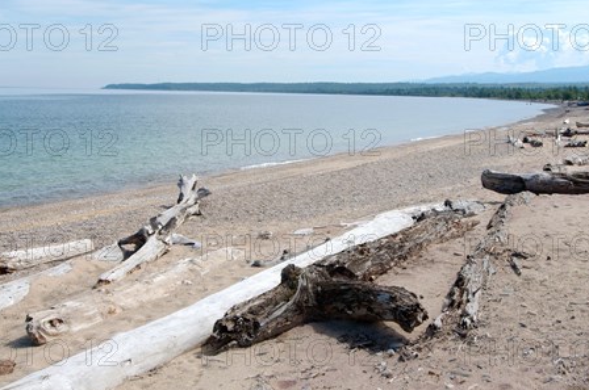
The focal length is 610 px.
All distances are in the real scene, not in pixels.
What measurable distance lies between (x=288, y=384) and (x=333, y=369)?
474mm

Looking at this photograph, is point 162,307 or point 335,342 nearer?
point 335,342

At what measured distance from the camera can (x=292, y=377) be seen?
5.88 m

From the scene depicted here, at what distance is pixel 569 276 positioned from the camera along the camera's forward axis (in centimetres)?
773

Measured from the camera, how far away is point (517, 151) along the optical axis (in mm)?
27060

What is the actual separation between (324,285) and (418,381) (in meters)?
1.88

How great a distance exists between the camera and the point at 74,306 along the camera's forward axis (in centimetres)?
773

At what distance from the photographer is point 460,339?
608 centimetres

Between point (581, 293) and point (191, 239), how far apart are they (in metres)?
7.01

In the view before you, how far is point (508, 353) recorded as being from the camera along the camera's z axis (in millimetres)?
5762

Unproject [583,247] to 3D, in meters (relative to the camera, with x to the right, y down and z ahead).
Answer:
(4.25, 0.78, 8.86)

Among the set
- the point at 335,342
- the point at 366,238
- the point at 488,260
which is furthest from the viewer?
the point at 366,238

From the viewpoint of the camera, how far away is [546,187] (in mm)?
12759

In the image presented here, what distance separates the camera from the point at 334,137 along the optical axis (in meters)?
48.1

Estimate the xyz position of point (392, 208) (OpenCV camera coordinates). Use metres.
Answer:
(2.25, 0.30, 13.99)

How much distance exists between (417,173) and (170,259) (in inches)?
516

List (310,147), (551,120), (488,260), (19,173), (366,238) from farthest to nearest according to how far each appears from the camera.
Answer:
(551,120) > (310,147) > (19,173) > (366,238) > (488,260)

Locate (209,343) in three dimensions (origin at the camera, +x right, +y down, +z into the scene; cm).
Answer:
(-90, 159, 670)

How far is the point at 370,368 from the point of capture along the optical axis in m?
5.84

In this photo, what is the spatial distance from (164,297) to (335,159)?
23.0 meters

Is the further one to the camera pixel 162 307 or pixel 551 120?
pixel 551 120

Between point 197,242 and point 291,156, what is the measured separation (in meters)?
23.6

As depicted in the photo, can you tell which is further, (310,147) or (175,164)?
(310,147)
